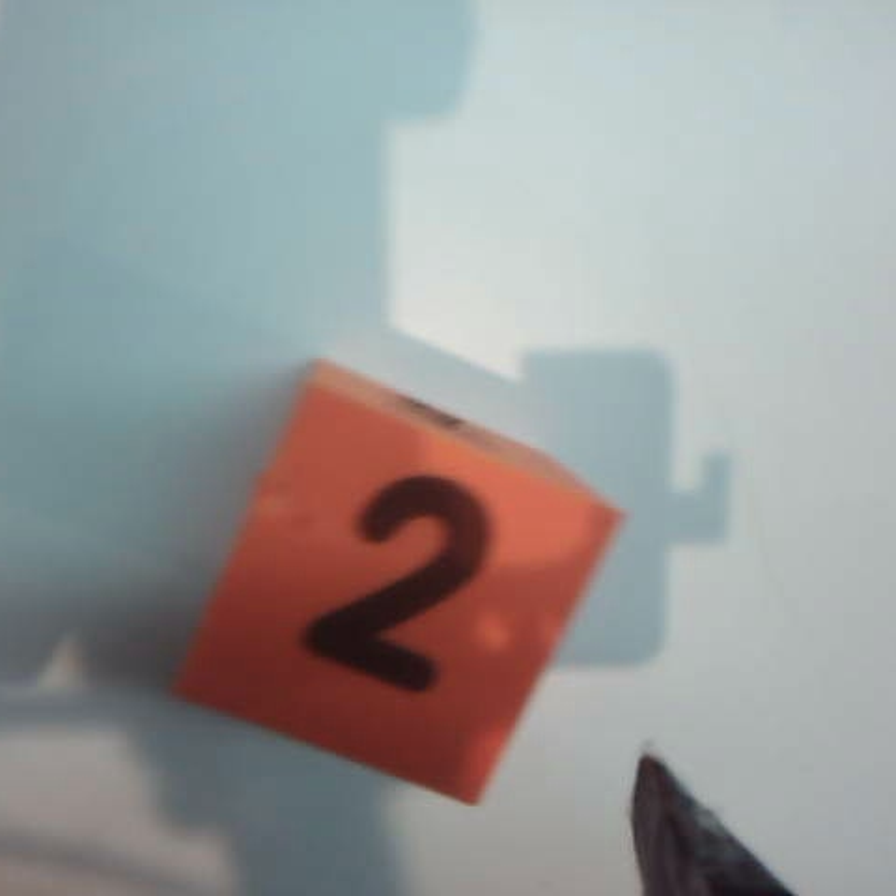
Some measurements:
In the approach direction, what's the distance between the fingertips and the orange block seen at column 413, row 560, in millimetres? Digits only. 34
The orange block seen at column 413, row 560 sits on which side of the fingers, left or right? right
